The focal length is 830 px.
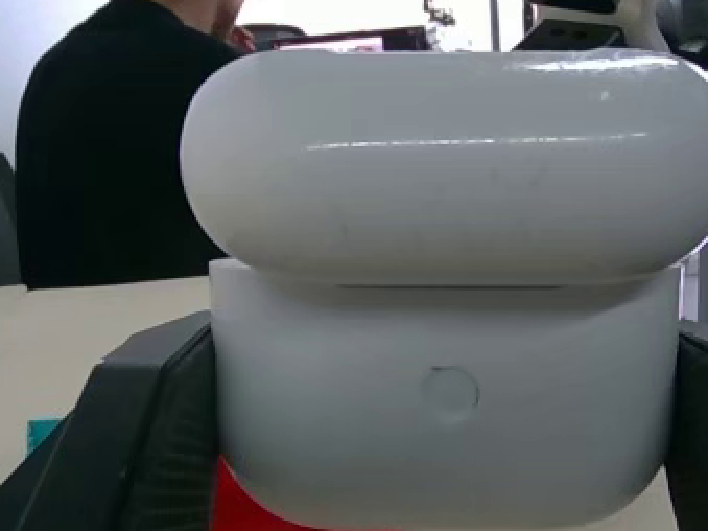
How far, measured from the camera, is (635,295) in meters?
0.082

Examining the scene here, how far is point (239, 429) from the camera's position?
91mm

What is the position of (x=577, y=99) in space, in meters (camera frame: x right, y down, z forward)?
(0.021, -0.016, 0.077)

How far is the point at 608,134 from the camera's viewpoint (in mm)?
75

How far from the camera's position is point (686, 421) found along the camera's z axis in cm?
8.7

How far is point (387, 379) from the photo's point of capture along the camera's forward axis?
0.277ft

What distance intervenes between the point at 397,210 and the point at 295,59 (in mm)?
21

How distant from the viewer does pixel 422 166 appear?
3.00 inches

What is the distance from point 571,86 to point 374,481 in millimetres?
45

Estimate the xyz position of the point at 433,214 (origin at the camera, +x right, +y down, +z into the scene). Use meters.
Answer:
(0.007, -0.005, 0.076)

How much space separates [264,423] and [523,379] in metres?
0.028

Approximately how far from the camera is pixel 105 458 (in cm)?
6.7

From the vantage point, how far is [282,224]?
79 mm

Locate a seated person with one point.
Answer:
(134, 99)
